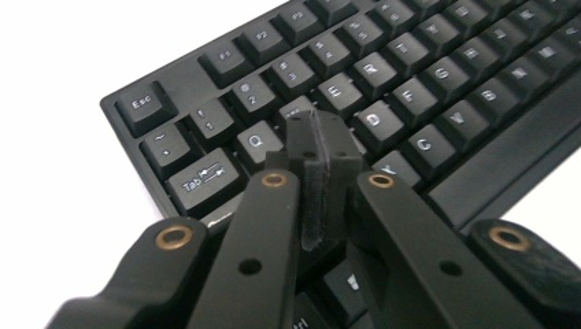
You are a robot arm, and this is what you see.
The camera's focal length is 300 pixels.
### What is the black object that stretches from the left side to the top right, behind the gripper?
A computer keyboard

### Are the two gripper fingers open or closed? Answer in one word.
Closed

### Judge whether the keys at (373, 119) lies more than 30 cm away from the camera. Answer in JSON.
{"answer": false}

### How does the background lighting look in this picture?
Very bright, washed-out white

### Tell me the distance from the camera to the spot at (422, 239). Use cm. Answer in JSON.
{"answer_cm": 5.7}

